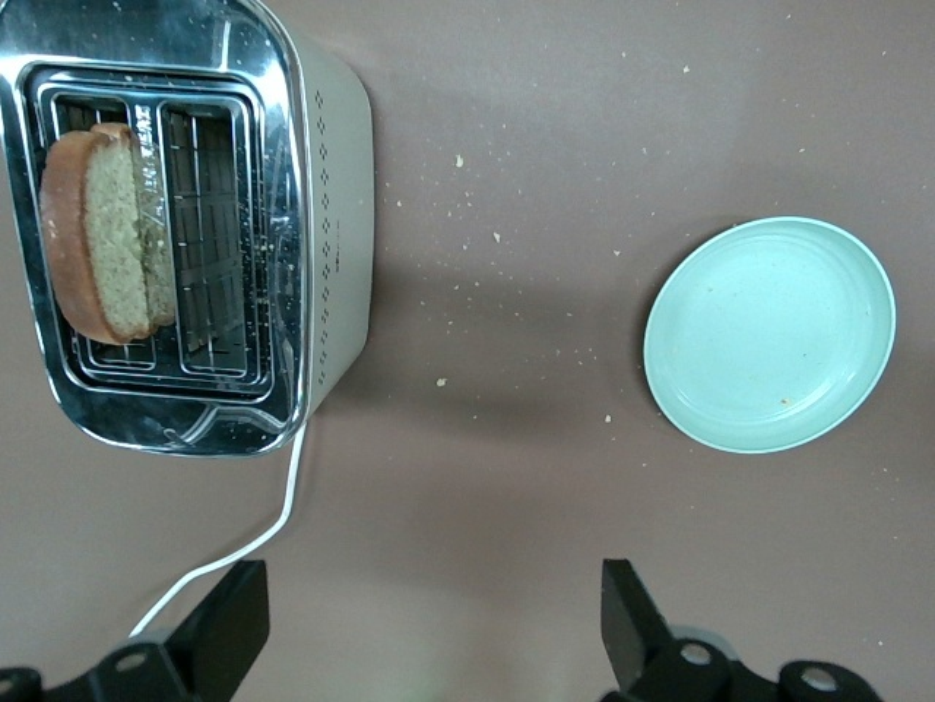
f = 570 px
The overall length of the bread slice at x=98, y=249 works out to 9.7 cm.
Of the plate and the bread slice at x=98, y=249, the one in front from the camera's view is the bread slice.
The physical width of the plate comes out to 19.9 cm.
A grasp on the bread slice at x=98, y=249 requires a jaw opening of about 4.7 cm.
